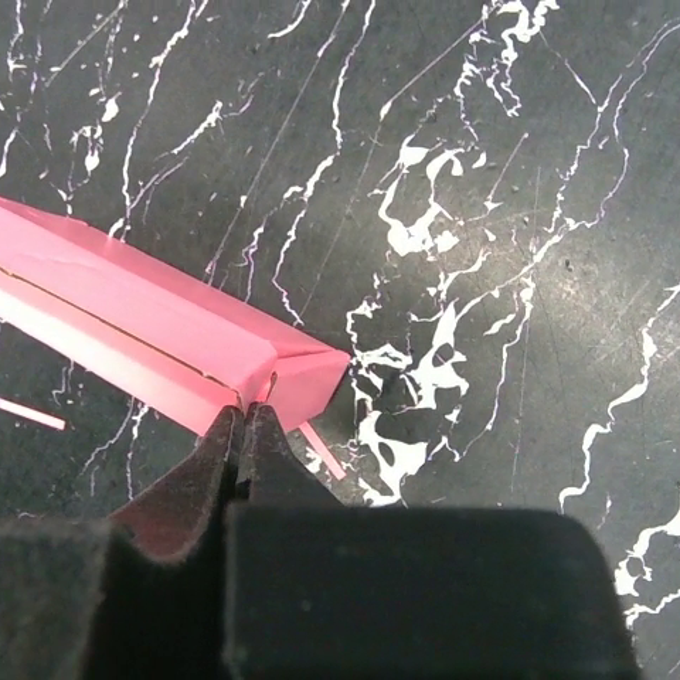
the paper box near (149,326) distance (gripper tips) (cm): 4
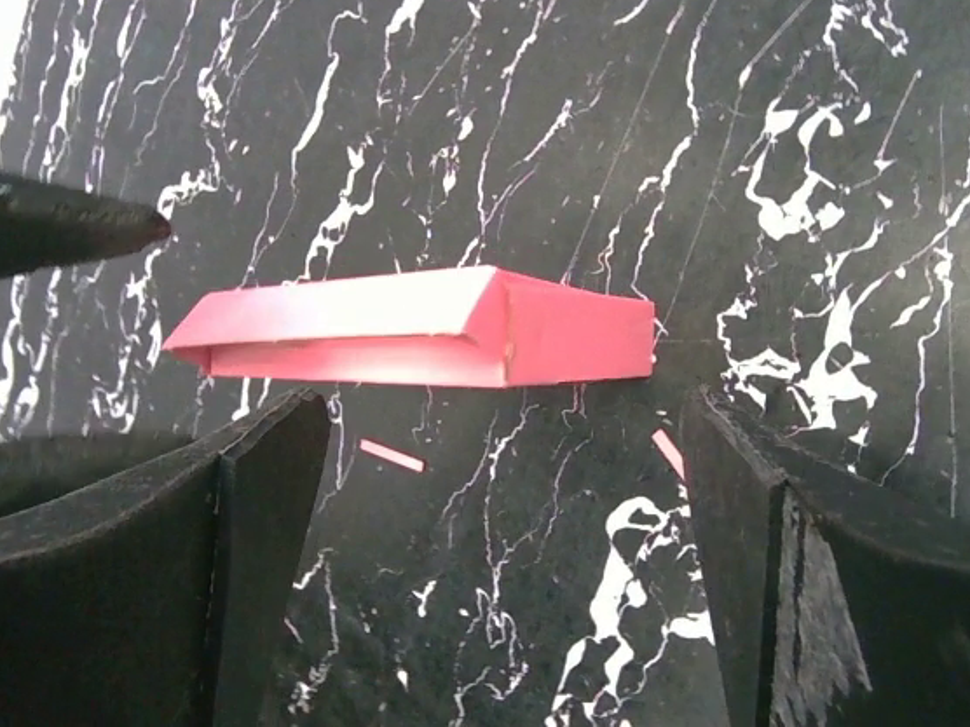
the small pink strip near (370,447) distance (gripper tips) (cm): 18
